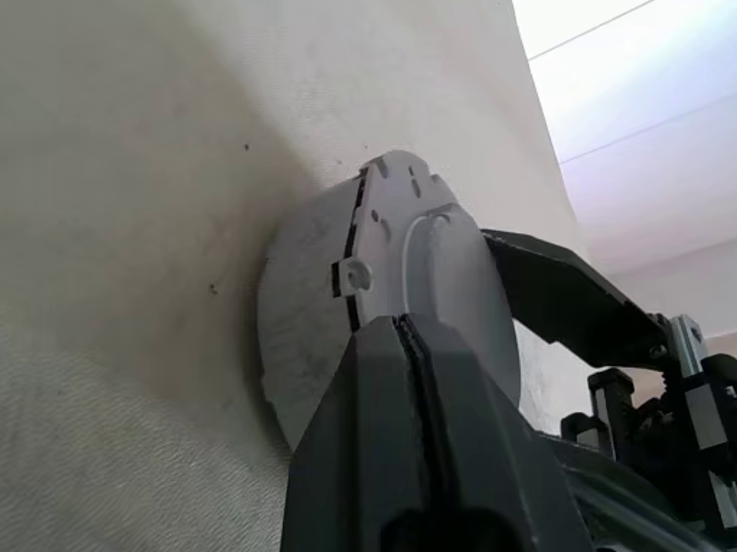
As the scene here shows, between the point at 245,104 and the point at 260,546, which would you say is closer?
the point at 260,546

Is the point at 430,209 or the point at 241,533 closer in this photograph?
the point at 241,533

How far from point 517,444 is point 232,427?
0.265 ft

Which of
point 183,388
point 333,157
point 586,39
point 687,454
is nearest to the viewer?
point 183,388

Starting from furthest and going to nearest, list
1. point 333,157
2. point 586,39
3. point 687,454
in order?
point 586,39
point 333,157
point 687,454

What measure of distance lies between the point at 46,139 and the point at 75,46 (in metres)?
0.03

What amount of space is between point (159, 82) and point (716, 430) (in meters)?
0.17

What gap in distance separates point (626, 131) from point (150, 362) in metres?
0.96

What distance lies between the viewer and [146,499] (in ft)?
0.34

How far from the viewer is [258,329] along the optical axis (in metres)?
0.14

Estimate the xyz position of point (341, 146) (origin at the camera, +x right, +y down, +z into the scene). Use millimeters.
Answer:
(-10, -50, 217)

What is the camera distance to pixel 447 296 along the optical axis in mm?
137

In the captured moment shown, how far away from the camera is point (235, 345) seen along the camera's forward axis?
136 mm

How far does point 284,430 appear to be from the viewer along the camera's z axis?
0.426ft

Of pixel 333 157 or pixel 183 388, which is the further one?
pixel 333 157

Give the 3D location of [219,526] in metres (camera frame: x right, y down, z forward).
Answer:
(-0.031, 0.053, 0.117)

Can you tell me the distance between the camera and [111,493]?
0.10 meters

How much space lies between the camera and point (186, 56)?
15.1cm

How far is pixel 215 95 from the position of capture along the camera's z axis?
0.16 meters

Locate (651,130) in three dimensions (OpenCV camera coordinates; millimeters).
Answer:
(451, -233, 923)

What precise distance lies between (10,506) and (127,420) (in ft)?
0.08

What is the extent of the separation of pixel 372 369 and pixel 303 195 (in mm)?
119

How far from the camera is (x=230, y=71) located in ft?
0.55
